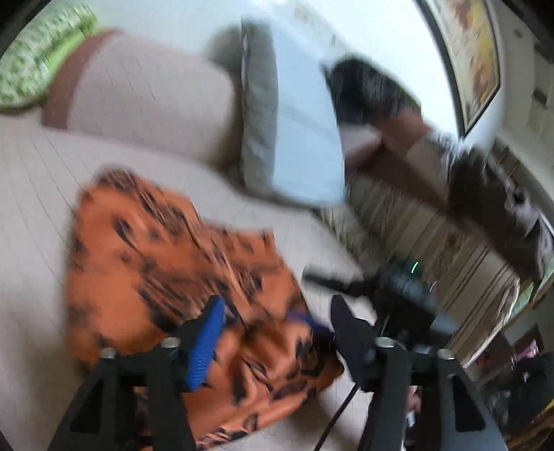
Estimate the camera's range to the pale blue folded pillow near (x=298, y=120).
Answer:
453 mm
the pink bolster near (x=151, y=94) further from lens than pixel (x=464, y=201)
(Y/N)
Answer:
N
Which of these is closer to the viewer: pixel (x=370, y=207) or pixel (x=371, y=373)?
Answer:
pixel (x=371, y=373)
Please compare pixel (x=440, y=359) and the dark-haired person near (x=366, y=90) and say which is nearer to the camera.
Answer:
pixel (x=440, y=359)
dist the pink bolster near (x=151, y=94) to the pale blue folded pillow near (x=298, y=120)?
Answer:
317 mm
what is distance between pixel (x=199, y=196) and the dark-haired person near (x=366, y=90)
Answer:
702 mm
